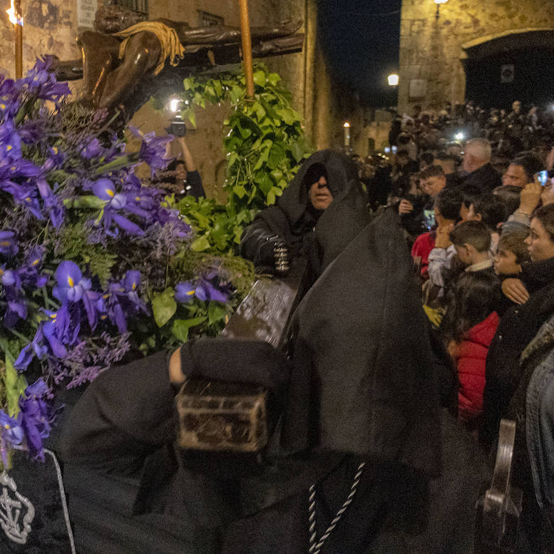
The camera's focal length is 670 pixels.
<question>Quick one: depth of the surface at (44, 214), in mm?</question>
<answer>1503 mm.</answer>
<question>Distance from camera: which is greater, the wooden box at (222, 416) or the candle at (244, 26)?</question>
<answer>The candle.</answer>
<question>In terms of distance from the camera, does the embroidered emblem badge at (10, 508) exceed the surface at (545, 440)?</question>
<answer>No.</answer>
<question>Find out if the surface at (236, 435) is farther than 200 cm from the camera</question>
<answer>No.</answer>
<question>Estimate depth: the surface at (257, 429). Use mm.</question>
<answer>1187 mm.</answer>
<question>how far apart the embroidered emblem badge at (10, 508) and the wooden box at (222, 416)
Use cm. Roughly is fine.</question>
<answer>71 cm.</answer>
